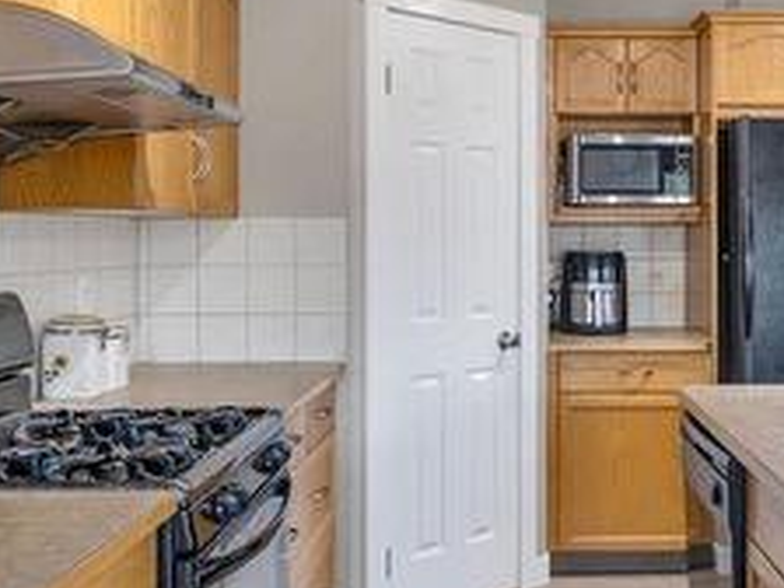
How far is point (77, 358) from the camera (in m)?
2.72
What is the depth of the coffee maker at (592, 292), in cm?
433.6
